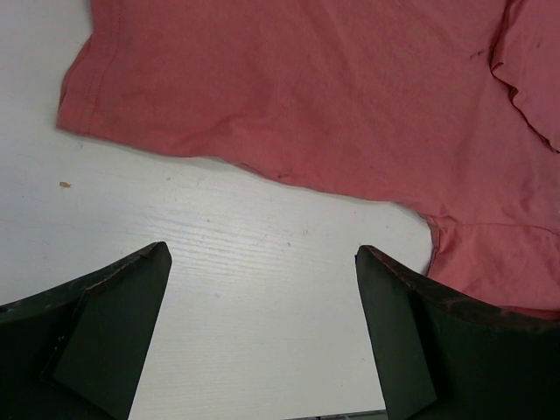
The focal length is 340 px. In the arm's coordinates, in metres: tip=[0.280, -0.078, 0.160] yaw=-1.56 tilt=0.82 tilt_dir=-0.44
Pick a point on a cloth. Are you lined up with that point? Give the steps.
Cloth: at (368, 100)
Going straight down, the gripper lands at: (191, 206)
Offset right in the picture: about 0.169 m
Offset up in the picture: about 0.093 m
Picture right, in the arm's axes = (cos(yaw), sin(yaw)) = (cos(-1.56), sin(-1.56)) = (0.011, -1.000)
Picture up, in the arm's axes = (-sin(yaw), cos(yaw)) = (1.000, 0.011)
Move = offset right * picture right + offset up * picture up = 0.169 * (0.011, -1.000) + 0.093 * (1.000, 0.011) = (0.095, -0.168) m
New position = tip + move = (0.280, -0.078) + (0.095, -0.168) = (0.375, -0.246) m
Distance to move = sqrt(0.095^2 + (-0.168)^2) = 0.193 m
Lined up (within 0.02 m)? 0.193 >= 0.02, so no
